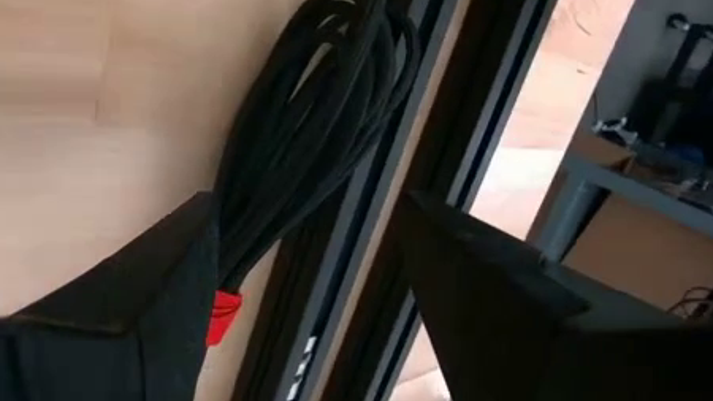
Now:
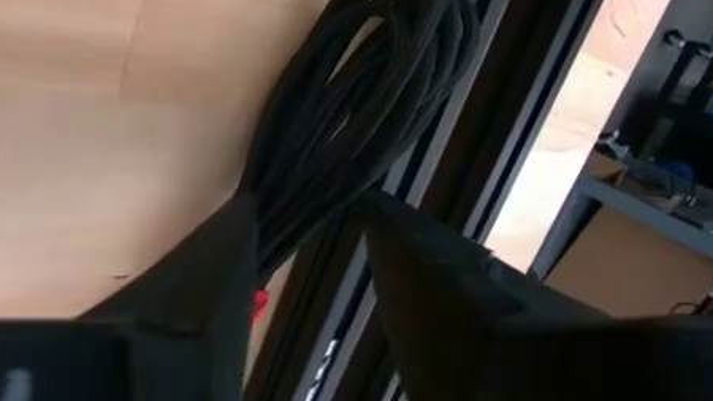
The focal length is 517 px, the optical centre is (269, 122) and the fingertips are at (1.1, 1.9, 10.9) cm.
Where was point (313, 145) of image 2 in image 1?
[278, 157]
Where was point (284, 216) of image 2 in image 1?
[252, 222]
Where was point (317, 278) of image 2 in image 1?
[294, 279]
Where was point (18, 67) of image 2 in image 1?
[1, 106]
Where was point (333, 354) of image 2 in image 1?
[313, 350]
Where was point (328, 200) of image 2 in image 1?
[291, 206]
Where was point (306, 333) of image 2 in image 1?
[286, 331]
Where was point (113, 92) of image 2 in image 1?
[89, 122]
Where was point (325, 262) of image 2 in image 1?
[300, 264]
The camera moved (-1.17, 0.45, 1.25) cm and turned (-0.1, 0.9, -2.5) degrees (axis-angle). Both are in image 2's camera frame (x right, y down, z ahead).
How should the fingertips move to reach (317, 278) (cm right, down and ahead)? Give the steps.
Same point in image 1: (294, 279)
Lens distortion: small
With the camera's turn undone = (294, 279) rotated by (0.1, -0.9, 2.5) degrees = (279, 279)
Parallax in x = 279 - 317 = -38 px
Pixels from centre = 279 - 269 = 10 px
Depth = (focal length × move right - pixels from centre × move ahead) / parallax = (517 × (-1.17) - 10 × 1.25) / (-38) = (-604.89 - 12.5) / (-38) = -617.39 / (-38) = 16.2 cm
Right of the camera = (x - centre x) × depth / focal length = (317 - 269) × 16.2 / 517 = 1.5 cm
Down from the camera = (y - centre y) × depth / focal length = (278 - 122) × 16.2 / 517 = 4.9 cm
From the fingertips = (right, down, depth) - fingertips = (1.5, 4.9, 16.2) - (1.1, 1.9, 10.9) = (0.4, 3.0, 5.3) cm
Is that point where the fingertips would close? no
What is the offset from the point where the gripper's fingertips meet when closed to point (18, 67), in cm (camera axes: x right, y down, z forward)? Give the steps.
Same point in image 1: (1, 106)
Lens distortion: small
With the camera's turn undone = (1, 106) rotated by (0.1, -0.9, 2.5) degrees = (-8, 93)
Parallax in x = -8 - 18 = -26 px
Pixels from centre = -8 - 269 = -277 px
Depth = (focal length × move right - pixels from centre × move ahead) / parallax = (517 × (-1.17) - (-277) × 1.25) / (-26) = (-604.89 - (-346.25)) / (-26) = -258.64 / (-26) = 9.9 cm
Right of the camera = (x - centre x) × depth / focal length = (18 - 269) × 9.9 / 517 = -4.8 cm
Down from the camera = (y - centre y) × depth / focal length = (67 - 122) × 9.9 / 517 = -1.1 cm
From the fingertips = (right, down, depth) - fingertips = (-4.8, -1.1, 9.9) - (1.1, 1.9, 10.9) = (-5.9, -3.0, -1.0) cm
Is that point where the fingertips would close? no
